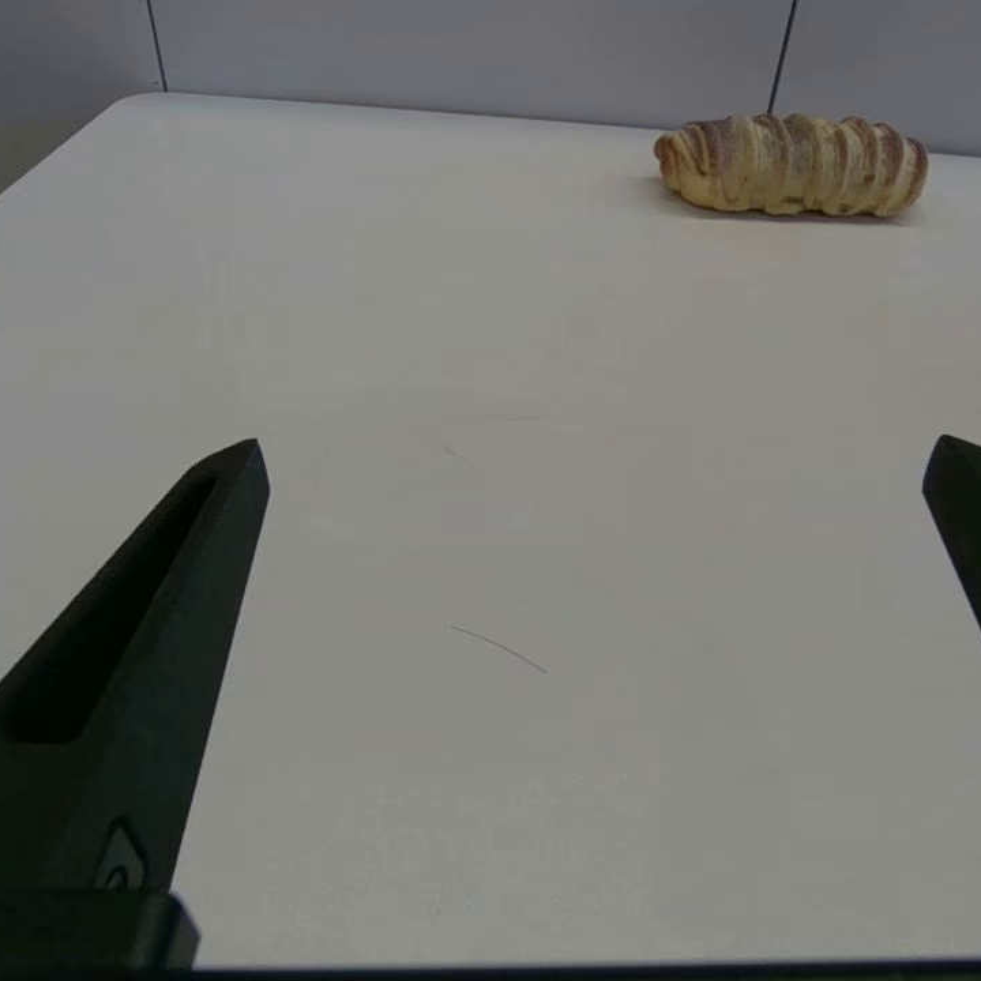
Jaw opening for the bread?
5.4 cm
Tell me the distance from the camera to the bread.
46.8 cm
What is the real-world size of the bread at its longest?
14.9 cm
